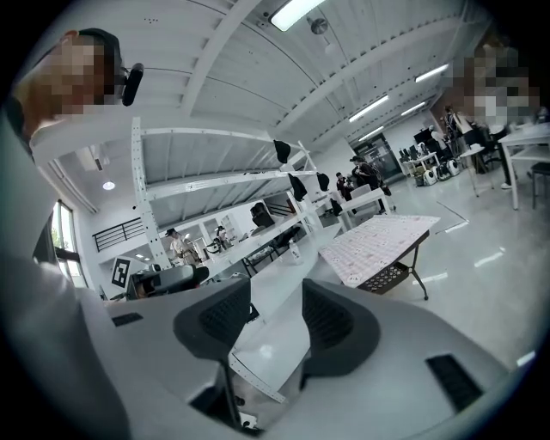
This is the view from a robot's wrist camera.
<question>Kindly provide the distance between the surface at (169,170) and the surface at (296,277). (Unit: feet) Answer in JSON.</question>
<answer>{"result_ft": 4.4}</answer>
<question>Between the surface at (297,107) and the surface at (296,277), which is at greater depth? Answer in JSON.</question>
<answer>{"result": "surface at (297,107)"}</answer>
<question>For my depth test, please say which of the surface at (295,106) and the surface at (169,170) is the farther object. Answer in JSON.</question>
<answer>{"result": "surface at (295,106)"}</answer>
<question>the depth at the surface at (258,260)? (Unit: feet) Answer in JSON.</question>
<answer>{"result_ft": 5.3}</answer>
<question>depth of the surface at (272,166)
(Unit: feet) Answer in JSON.</question>
<answer>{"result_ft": 6.6}</answer>
<question>Depth reading at the surface at (183,168)? (Unit: feet) Answer in JSON.</question>
<answer>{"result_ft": 3.2}</answer>
<question>Please give distance of the surface at (295,106) from the surface at (272,166). (Unit: feet) Answer in JSON.</question>
<answer>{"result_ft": 4.9}</answer>
